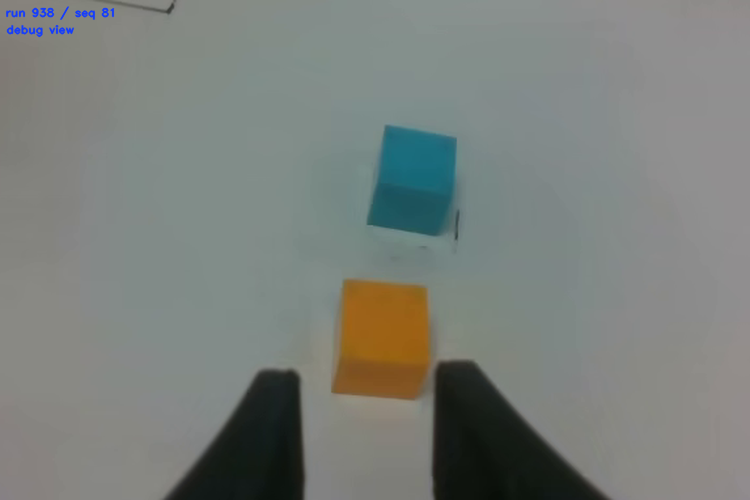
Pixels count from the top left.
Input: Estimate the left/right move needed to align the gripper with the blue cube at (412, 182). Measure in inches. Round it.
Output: right: 2
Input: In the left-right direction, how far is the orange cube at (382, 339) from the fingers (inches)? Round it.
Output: right: 1
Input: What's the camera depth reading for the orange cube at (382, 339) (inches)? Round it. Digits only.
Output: 14
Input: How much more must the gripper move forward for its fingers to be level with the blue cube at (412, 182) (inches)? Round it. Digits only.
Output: 11
